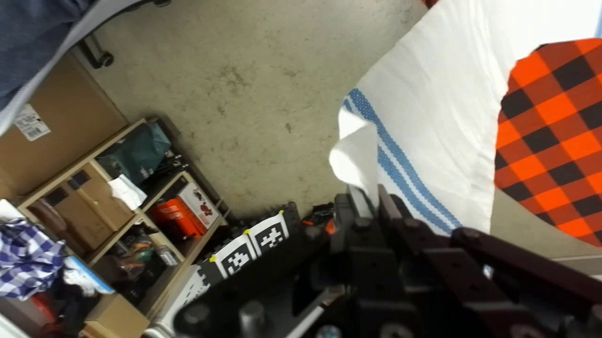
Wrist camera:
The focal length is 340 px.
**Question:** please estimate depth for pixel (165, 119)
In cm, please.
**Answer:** 197.1 centimeters

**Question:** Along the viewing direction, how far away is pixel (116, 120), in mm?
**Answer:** 1986 millimeters

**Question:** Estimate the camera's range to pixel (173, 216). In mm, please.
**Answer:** 1918 millimeters

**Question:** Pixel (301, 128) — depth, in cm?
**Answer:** 167.6 centimeters

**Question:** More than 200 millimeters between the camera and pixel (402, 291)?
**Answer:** no

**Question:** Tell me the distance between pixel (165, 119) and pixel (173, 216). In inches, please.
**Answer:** 21.8 inches

